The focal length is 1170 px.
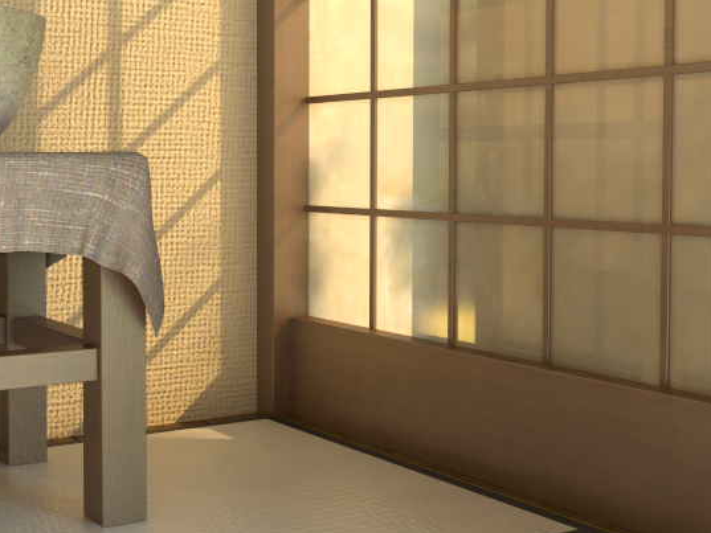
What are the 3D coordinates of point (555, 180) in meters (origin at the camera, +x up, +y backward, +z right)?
(0.15, -2.08, 0.35)

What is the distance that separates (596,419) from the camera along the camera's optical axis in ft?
6.47

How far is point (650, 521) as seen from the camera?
1.90 metres

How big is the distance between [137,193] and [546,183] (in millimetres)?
730

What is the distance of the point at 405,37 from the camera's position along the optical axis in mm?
2398

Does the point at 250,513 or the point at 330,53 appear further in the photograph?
the point at 330,53

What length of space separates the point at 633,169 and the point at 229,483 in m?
0.88

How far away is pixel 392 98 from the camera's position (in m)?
2.44

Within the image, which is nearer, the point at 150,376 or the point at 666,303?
the point at 666,303

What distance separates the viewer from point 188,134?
2.60m

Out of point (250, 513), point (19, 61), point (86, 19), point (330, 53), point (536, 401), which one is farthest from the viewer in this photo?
point (330, 53)

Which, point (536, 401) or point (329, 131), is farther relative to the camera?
point (329, 131)

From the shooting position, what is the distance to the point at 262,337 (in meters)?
2.73

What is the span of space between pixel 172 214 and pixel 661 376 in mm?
1155

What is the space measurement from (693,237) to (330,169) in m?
0.98

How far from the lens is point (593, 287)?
2027 millimetres

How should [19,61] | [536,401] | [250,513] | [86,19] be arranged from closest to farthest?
1. [19,61]
2. [250,513]
3. [536,401]
4. [86,19]

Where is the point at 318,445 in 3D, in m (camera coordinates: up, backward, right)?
(-0.36, -2.42, -0.08)

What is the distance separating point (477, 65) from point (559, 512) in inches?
32.4

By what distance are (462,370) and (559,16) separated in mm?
671

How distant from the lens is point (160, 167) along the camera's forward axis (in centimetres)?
257

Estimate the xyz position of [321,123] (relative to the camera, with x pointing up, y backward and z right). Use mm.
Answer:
(325, -2659, -79)

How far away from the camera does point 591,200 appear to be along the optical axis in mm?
2021
